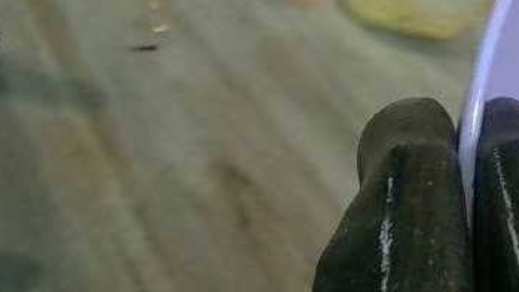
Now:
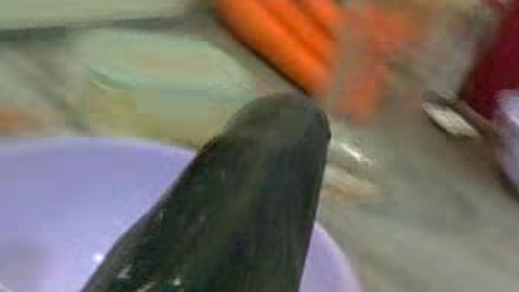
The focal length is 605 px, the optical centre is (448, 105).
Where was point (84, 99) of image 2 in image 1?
out of view
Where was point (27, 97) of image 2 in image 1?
out of view
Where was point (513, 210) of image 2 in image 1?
out of view
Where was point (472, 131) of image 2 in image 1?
out of view
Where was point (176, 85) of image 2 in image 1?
out of view
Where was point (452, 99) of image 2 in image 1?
out of view
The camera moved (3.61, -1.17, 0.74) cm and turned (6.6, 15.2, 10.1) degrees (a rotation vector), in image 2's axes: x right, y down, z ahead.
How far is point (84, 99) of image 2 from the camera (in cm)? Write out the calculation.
Same point in image 1: out of view, so can't triangulate
Depth by eye ≈ 31.0 cm
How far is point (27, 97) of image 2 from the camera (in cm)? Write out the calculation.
Same point in image 1: out of view, so can't triangulate
Depth by eye ≈ 32.3 cm
